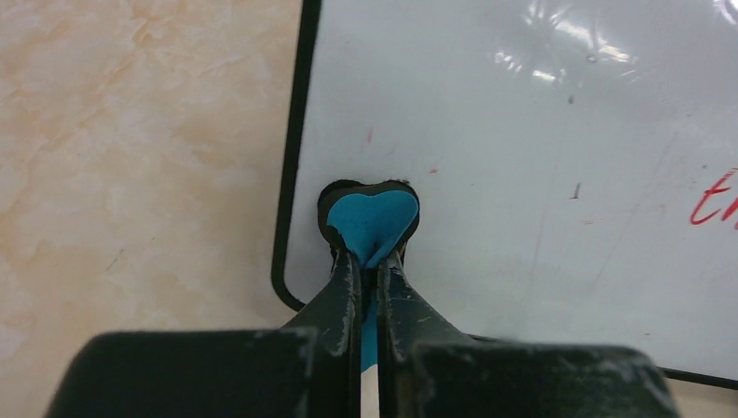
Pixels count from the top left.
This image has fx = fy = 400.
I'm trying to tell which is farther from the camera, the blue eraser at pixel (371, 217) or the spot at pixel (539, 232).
spot at pixel (539, 232)
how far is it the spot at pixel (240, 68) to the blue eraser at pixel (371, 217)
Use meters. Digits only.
0.19
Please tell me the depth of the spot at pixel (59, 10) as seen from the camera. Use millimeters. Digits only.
268
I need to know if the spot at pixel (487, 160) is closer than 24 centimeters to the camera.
yes
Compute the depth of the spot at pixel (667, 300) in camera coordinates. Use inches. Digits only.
7
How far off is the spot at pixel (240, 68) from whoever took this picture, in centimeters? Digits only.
27
